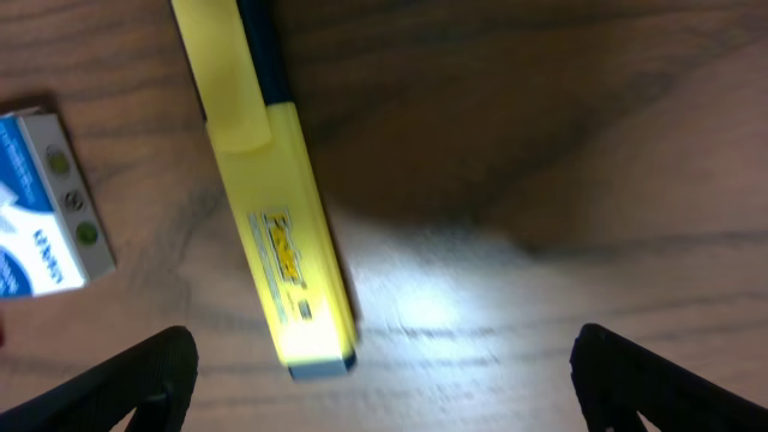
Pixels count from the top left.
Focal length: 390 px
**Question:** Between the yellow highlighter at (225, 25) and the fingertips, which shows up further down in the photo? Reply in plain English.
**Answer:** In the photo, the fingertips appear further down.

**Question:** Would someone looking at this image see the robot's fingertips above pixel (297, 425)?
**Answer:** Yes.

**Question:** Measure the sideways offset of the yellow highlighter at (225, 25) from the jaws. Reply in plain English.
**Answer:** Roughly 3.9 cm left for the yellow highlighter.

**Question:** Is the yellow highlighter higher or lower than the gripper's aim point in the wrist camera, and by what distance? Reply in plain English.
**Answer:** Go 7.4 cm up.

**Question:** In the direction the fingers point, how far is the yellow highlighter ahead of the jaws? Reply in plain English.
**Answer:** Close to 3.6 cm.

